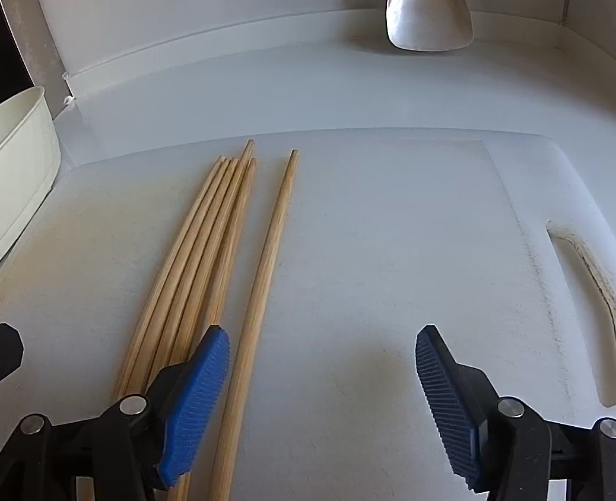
Prompt: Report the depth value at the white counter at (320, 82). (Unit: centimeters)
Response: Estimated at 31.1 cm.

Prompt: For point (453, 135) and the white cutting board at (380, 320), whose distance to the camera is larger?
Response: Point (453, 135), I'd say.

Prompt: depth from camera for point (463, 173)
(Unit: centimeters)
Response: About 19.0 cm.

Prompt: Is point (99, 149) more than 40 cm from where the picture was taken?
Response: No.

Prompt: Depth ordering question: point (247, 412) in front of point (53, 360) relative to the camera?
Response: Yes.

